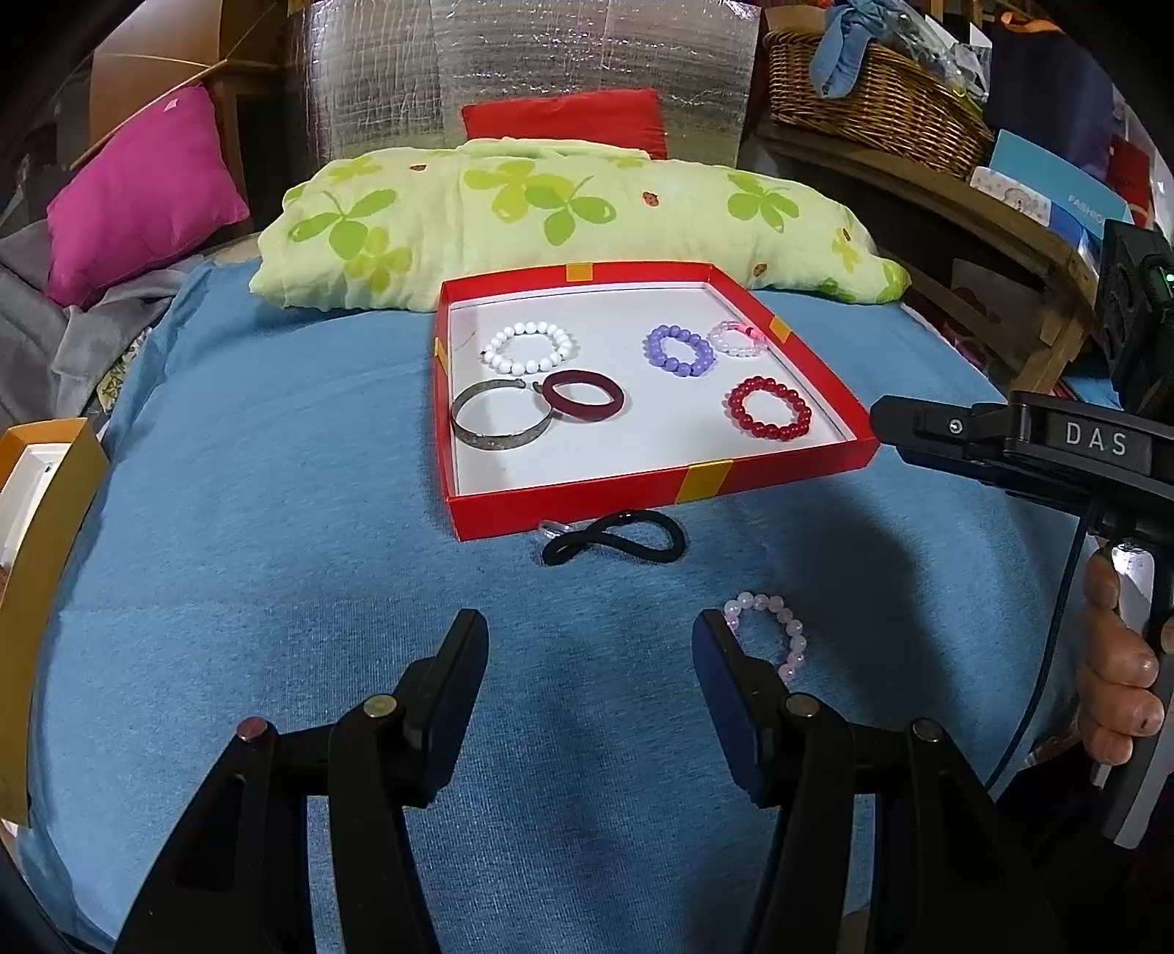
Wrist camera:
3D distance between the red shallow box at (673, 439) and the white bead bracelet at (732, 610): 0.11 m
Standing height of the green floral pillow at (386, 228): 0.13 m
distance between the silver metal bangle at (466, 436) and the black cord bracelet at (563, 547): 0.09 m
